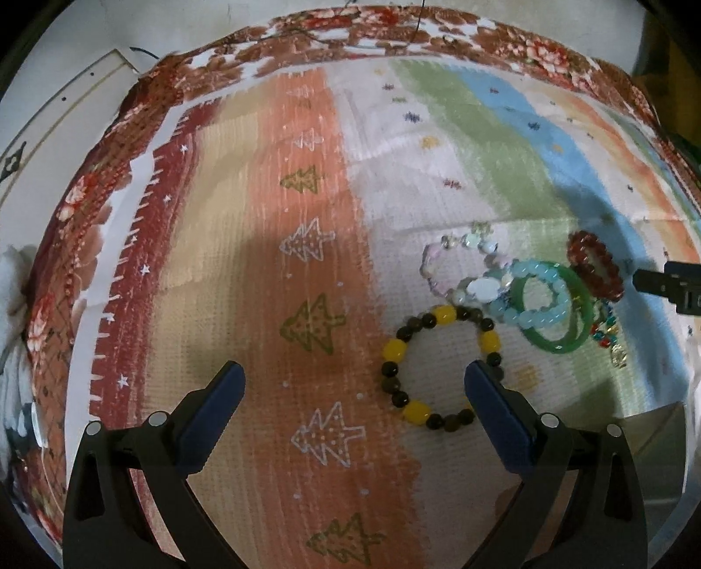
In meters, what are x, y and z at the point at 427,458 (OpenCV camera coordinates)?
(0.041, 0.096, 0.127)

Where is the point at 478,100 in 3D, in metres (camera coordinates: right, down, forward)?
(0.184, -0.280, 0.295)

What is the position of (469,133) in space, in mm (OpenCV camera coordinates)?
(132, -179, 252)

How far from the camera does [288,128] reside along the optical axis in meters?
0.266

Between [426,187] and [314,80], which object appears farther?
[314,80]

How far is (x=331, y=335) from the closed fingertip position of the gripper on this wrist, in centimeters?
3.8

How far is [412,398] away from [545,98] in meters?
0.587

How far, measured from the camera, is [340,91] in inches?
12.08

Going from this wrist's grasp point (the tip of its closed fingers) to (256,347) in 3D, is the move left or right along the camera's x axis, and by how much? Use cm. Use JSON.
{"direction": "left", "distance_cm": 6.3}

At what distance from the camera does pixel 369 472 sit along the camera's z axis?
12.5cm

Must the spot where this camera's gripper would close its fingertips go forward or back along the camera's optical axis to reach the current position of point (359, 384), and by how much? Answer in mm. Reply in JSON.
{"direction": "forward", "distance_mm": 20}

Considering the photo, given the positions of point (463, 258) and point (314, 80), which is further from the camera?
point (314, 80)

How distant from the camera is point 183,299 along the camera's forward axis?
18.3 cm

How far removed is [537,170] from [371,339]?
0.259 m

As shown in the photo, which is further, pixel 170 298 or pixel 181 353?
pixel 170 298

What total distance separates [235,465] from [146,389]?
0.303 ft

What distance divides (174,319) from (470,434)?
223mm

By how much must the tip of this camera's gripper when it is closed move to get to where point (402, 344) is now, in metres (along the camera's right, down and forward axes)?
(0.029, -0.002, 0.026)

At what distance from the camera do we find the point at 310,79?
33.5 centimetres

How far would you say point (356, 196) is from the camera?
0.701 feet

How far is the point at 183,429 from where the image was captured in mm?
60

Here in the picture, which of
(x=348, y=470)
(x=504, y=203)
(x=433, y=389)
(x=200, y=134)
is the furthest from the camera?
(x=200, y=134)

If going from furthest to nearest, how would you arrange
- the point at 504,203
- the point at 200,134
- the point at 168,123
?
the point at 168,123, the point at 200,134, the point at 504,203

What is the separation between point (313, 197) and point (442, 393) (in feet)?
0.584

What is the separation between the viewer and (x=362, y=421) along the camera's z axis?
14.0cm

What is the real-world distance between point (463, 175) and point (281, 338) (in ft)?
0.693

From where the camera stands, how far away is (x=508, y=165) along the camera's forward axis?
9.03 inches
